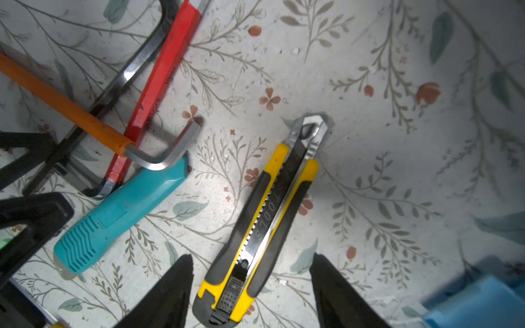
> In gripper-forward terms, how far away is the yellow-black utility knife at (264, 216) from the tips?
roughly 0.024m
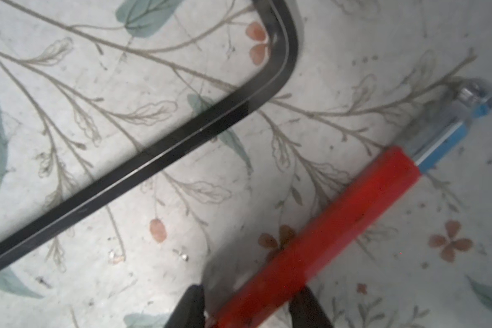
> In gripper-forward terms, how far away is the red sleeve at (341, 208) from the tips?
roughly 0.006m
